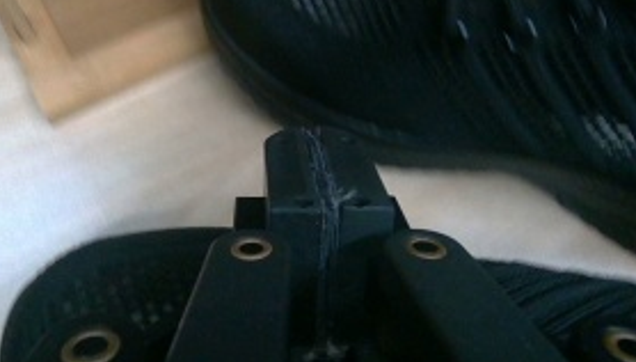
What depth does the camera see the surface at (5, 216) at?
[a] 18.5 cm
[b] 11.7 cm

a

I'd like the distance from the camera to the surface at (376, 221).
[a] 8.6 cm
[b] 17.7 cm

a

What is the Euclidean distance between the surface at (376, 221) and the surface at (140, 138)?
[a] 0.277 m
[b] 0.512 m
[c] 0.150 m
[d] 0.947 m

c

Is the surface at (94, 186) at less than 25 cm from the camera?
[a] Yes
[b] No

a

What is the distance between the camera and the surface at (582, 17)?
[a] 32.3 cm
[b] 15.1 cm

b

